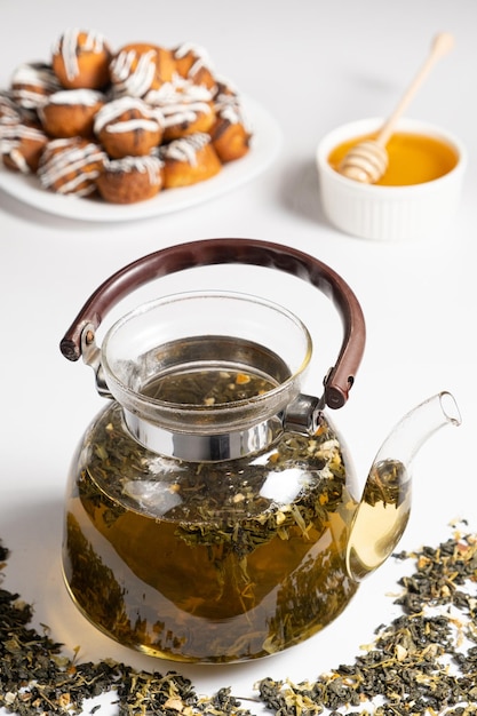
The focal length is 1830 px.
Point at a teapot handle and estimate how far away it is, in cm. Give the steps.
Position in the image: (233, 255)
Endpoints: (105, 280), (362, 312)
Span in the image = sqrt((362 - 105)^2 + (312 - 280)^2) = 259 px
Real span: about 11.6 cm
Depth = focal length * real span / span in the image = 1830 * 11.6 / 259 = 82.0 cm
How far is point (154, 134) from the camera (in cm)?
115.3
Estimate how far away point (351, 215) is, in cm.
114.2
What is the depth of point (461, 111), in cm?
129.3
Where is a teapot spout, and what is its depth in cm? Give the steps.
Position in the image: (392, 485)
Endpoints: (351, 577), (443, 391)
Span in the image = sqrt((443 - 351)^2 + (577 - 391)^2) = 208 px
Real span: about 9.2 cm
Depth = focal length * real span / span in the image = 1830 * 9.2 / 208 = 80.9 cm
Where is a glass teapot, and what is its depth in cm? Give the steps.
Position in the image: (225, 466)
Endpoints: (222, 661), (225, 239)
Span in the image = sqrt((225 - 222)^2 + (661 - 239)^2) = 422 px
Real span: about 18.7 cm
Depth = focal length * real span / span in the image = 1830 * 18.7 / 422 = 81.1 cm
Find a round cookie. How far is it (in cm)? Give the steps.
Position in the image: (230, 127)
Endpoints: (225, 87), (233, 160)
Span in the image = sqrt((233 - 225)^2 + (160 - 87)^2) = 73 px
Real span: about 4.8 cm
Depth = focal length * real span / span in the image = 1830 * 4.8 / 73 = 120.3 cm
